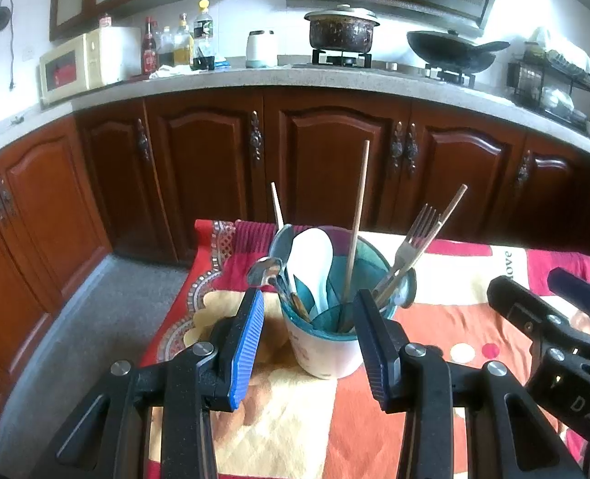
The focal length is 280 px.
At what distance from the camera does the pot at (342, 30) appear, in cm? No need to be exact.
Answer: 67 centimeters
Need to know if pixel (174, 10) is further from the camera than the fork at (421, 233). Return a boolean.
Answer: true
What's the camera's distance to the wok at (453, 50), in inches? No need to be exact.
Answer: 25 inches
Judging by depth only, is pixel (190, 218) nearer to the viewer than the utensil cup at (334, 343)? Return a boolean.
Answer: false
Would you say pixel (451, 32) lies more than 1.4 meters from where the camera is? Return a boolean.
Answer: false
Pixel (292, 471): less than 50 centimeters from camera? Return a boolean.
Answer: true
